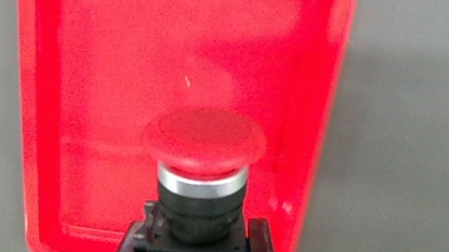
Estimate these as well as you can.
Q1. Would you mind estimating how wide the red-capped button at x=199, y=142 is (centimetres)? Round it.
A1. about 4 cm

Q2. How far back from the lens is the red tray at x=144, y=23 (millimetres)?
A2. about 365 mm

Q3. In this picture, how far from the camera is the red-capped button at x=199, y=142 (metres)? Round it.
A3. about 0.13 m

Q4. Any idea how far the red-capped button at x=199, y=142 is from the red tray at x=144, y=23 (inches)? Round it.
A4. about 10 in

